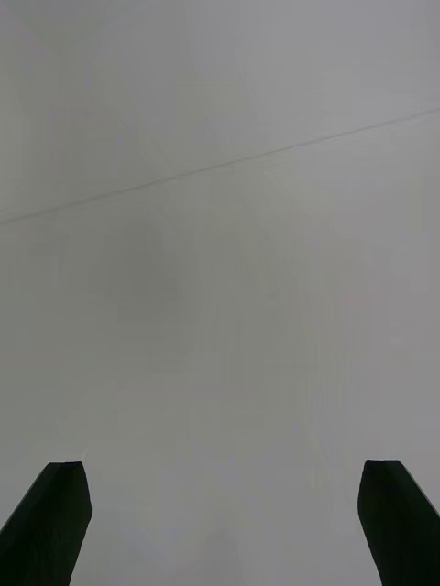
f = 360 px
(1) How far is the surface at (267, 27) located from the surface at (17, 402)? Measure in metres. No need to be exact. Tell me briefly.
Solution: The Euclidean distance from the surface at (267, 27) to the surface at (17, 402) measures 0.37 metres.
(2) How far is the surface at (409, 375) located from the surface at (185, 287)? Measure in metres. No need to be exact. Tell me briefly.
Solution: The Euclidean distance from the surface at (409, 375) to the surface at (185, 287) measures 0.17 metres.
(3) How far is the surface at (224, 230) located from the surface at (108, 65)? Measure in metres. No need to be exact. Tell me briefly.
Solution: The Euclidean distance from the surface at (224, 230) to the surface at (108, 65) measures 0.19 metres.
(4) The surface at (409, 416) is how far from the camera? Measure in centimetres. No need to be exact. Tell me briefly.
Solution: In camera coordinates, the surface at (409, 416) has a depth of 24 centimetres.
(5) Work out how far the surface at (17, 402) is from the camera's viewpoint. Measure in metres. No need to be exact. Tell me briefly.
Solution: From the lens, the surface at (17, 402) is about 0.27 metres away.
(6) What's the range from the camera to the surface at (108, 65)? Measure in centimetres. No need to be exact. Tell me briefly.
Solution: From the lens, the surface at (108, 65) is about 32 centimetres away.
